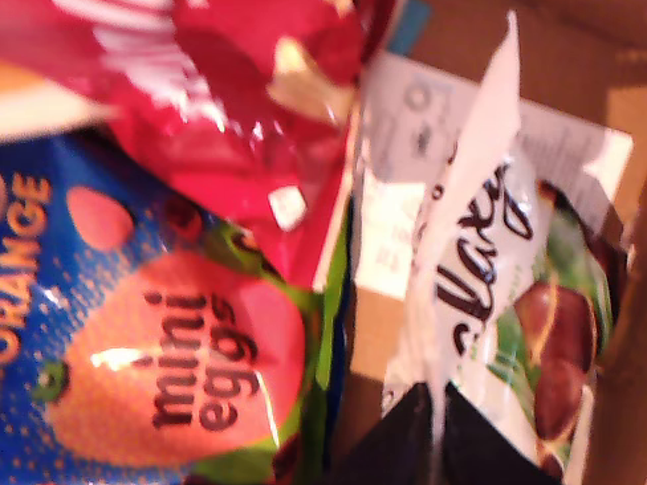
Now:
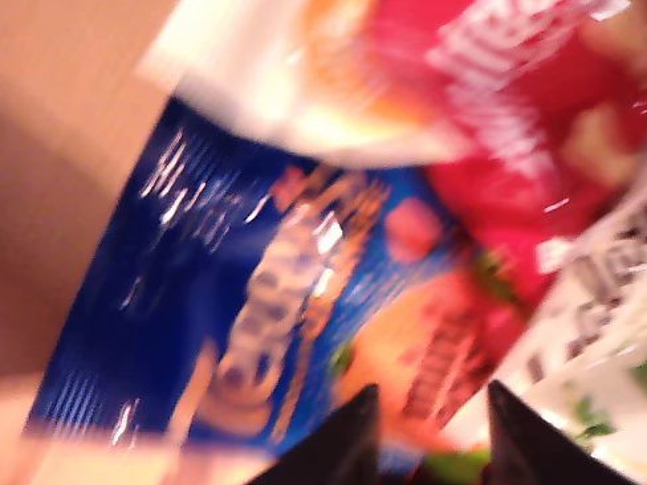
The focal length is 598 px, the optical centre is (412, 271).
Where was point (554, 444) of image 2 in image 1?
on the gripper
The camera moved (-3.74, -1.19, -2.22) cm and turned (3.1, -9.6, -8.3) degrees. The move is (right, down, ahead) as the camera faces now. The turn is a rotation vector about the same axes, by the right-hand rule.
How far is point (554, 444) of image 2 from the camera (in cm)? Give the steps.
Match in image 1: it moves with the camera, so can't triangulate
Depth ≈ 10.0 cm
